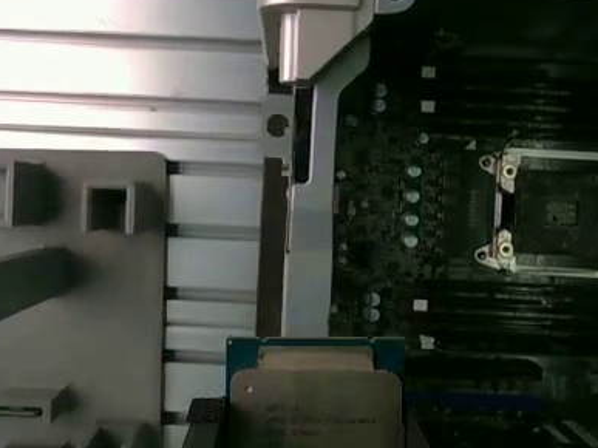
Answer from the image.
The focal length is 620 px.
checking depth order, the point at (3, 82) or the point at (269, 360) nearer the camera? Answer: the point at (269, 360)
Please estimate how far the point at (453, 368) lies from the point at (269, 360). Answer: 9.7 inches
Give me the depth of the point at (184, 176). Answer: 15.3 inches
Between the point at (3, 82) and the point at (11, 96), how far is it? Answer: 0.4 inches
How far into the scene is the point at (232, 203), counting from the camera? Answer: 15.3 inches
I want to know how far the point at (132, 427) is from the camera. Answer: 15.1 inches
